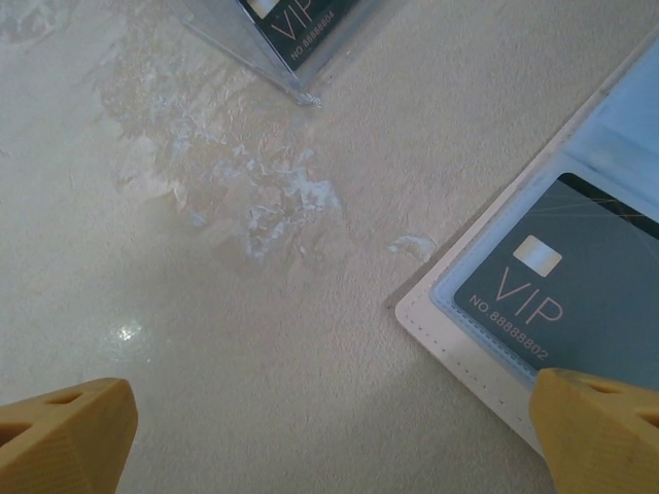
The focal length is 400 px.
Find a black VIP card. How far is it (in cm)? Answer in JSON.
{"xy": [563, 292], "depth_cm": 11.7}
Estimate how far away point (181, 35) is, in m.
0.204
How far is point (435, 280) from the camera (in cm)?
13.1
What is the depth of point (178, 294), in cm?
16.1
